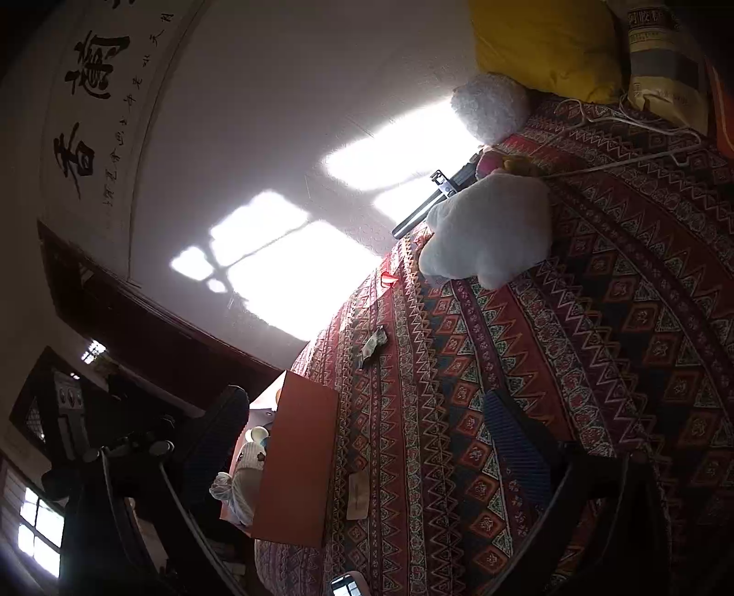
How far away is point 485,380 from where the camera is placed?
26.1 cm

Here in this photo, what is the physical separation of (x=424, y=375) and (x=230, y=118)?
69.5cm

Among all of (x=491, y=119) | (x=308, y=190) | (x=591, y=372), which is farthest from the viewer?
(x=308, y=190)

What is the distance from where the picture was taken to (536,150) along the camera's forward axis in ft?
1.11

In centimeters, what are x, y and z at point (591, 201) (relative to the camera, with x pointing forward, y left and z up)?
(22.2, -25.5, 11.6)

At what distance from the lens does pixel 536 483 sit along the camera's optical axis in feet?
0.19

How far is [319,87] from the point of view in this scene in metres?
0.48

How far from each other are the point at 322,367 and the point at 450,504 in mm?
490

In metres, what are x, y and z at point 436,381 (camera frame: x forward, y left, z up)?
(0.323, -0.089, -0.091)

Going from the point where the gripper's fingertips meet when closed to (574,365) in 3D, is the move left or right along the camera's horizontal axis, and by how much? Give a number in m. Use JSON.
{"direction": "right", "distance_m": 0.175}

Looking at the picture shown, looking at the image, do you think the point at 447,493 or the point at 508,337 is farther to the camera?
the point at 508,337

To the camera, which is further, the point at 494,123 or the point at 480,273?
the point at 494,123

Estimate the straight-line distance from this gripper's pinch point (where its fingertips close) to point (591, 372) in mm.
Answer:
185

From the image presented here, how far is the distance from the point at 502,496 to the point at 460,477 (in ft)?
0.17

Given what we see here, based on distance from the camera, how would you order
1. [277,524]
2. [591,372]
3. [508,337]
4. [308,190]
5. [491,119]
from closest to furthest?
[591,372] < [508,337] < [277,524] < [491,119] < [308,190]

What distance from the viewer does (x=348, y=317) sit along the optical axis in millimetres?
689

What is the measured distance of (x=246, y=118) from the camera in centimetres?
52.1

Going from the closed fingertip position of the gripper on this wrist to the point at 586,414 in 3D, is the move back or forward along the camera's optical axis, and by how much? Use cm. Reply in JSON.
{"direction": "forward", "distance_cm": 2.4}

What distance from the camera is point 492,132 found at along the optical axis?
432mm

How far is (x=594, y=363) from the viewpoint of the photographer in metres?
0.17

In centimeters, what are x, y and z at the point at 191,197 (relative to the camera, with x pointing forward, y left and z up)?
(65.7, 48.8, 30.8)

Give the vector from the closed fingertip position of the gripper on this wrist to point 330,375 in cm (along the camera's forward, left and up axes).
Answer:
(47.7, 7.3, -11.7)

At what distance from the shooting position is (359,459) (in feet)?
1.21

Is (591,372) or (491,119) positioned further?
(491,119)

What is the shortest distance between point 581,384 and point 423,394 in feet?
0.65

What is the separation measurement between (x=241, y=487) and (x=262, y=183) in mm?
676

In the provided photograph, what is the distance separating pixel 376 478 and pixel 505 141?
2.008ft
